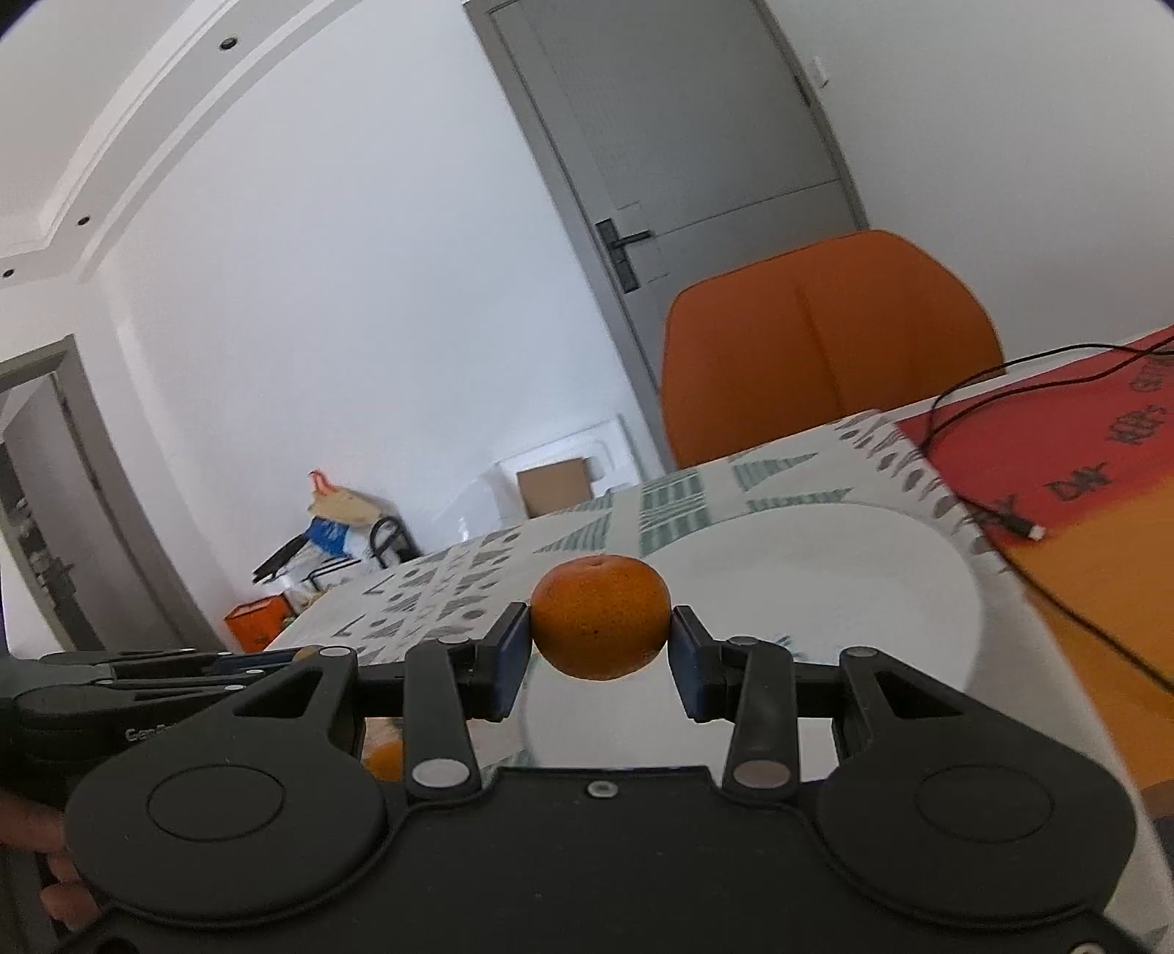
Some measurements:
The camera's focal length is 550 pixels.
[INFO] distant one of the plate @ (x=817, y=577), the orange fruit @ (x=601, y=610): The plate
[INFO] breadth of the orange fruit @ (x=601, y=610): 3 cm
